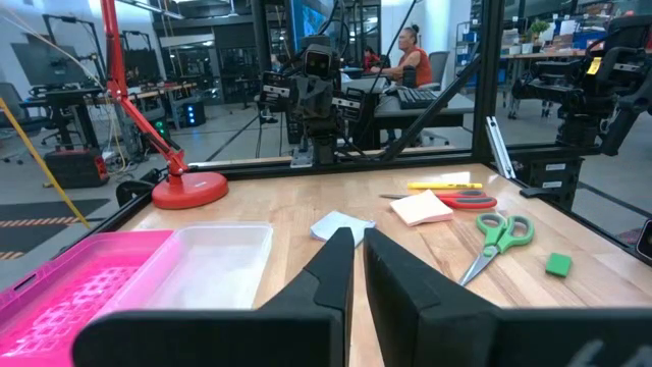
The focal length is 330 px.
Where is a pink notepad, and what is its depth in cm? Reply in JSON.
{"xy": [420, 208], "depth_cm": 52.9}
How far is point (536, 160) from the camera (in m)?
0.75
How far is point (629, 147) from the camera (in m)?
3.37
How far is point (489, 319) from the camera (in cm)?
3.8
